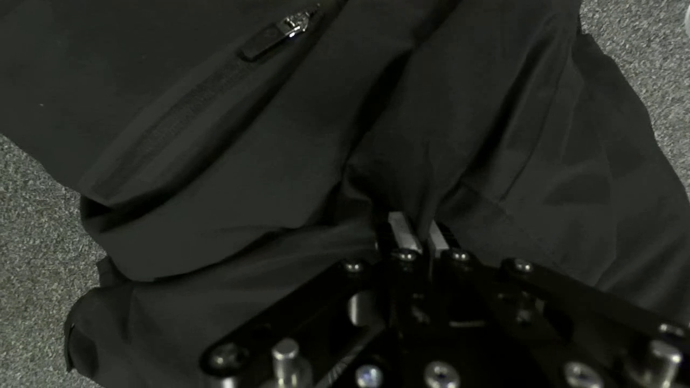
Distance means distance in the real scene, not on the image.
Between point <30, 339> and point <660, 71>, how far is it? Reply in plain English. roughly 193.8 cm
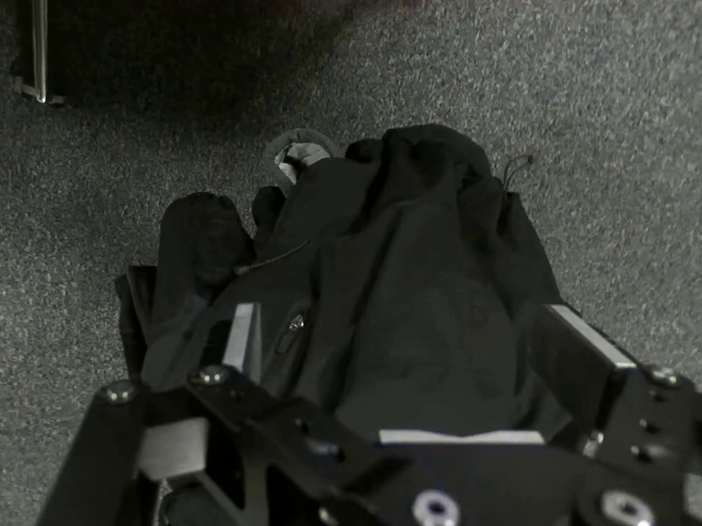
Between point <302, 62> and point <657, 318>, how far is it? Reply in plain English. roughly 121.9 cm
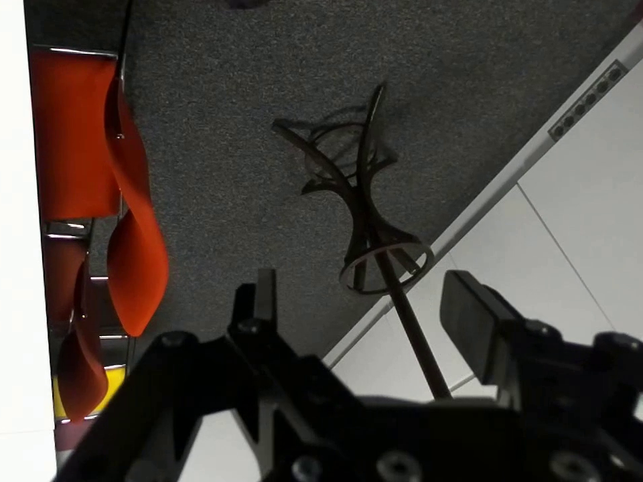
Between point <145, 49> and the coat stand at <408, 329>, how far is it? Reply in plain English. roughly 103.9 cm
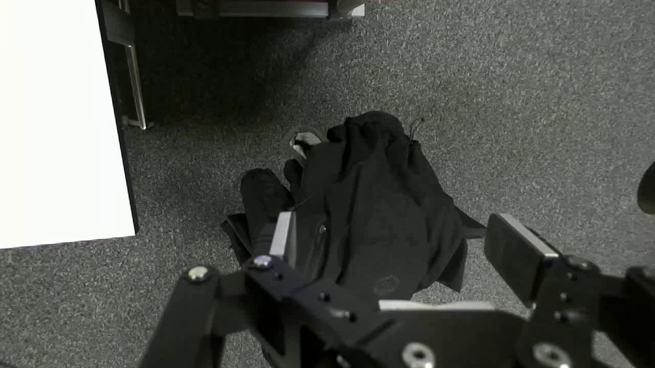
Between the white table at <57, 128> and the black jacket at <379, 214>, how far is it? Reply in plain English. roughly 50.7 cm
